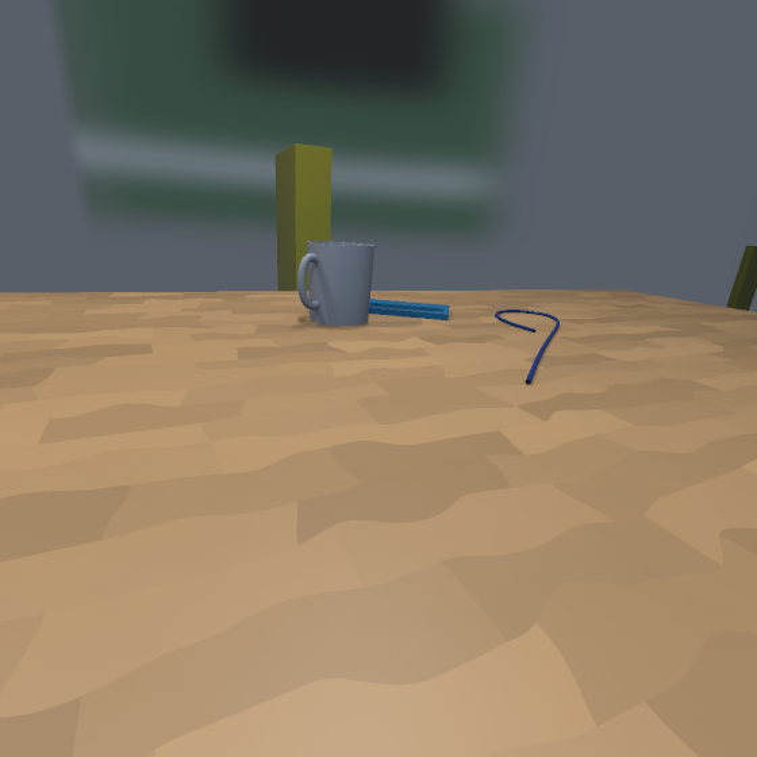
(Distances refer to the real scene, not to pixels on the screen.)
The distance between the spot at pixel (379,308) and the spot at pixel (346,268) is 12 cm.
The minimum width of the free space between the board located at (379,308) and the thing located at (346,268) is 2 cm.
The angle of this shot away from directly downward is 71°.
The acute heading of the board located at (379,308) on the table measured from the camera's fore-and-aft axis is 82°.
